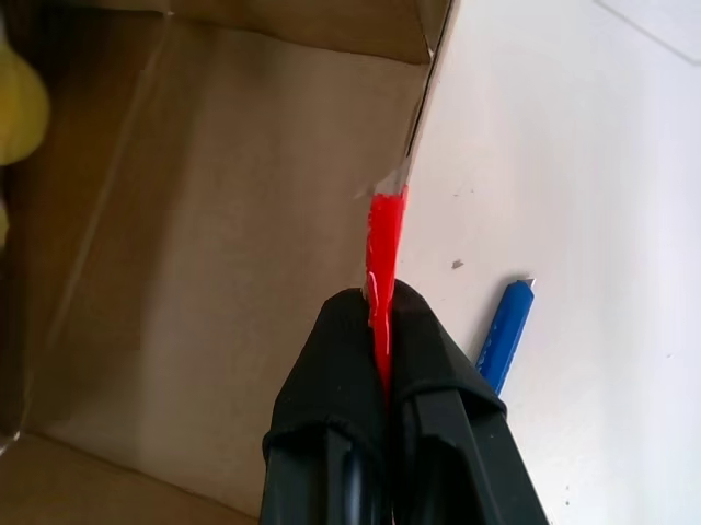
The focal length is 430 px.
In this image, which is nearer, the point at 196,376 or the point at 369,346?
the point at 369,346

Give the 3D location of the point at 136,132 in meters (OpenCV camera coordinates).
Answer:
(-0.108, -0.067, 0.225)

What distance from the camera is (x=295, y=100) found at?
225 millimetres

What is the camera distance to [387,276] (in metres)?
0.071

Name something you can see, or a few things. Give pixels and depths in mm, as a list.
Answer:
- red tape [383, 234]: 71 mm

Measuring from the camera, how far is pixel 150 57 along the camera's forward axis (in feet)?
0.754

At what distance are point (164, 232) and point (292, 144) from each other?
79mm

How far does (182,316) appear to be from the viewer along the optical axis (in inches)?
8.57

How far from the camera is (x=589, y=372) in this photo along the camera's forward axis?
23.0cm

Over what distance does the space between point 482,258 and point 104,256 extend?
19.6 centimetres

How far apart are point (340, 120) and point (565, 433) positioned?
0.200 meters

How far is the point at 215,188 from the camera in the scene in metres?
0.223

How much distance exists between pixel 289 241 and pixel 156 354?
88 mm

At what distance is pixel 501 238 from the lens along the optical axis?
0.766 ft

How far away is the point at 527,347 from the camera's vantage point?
22.8cm

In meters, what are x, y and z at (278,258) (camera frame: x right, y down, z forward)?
(-0.032, -0.001, 0.216)
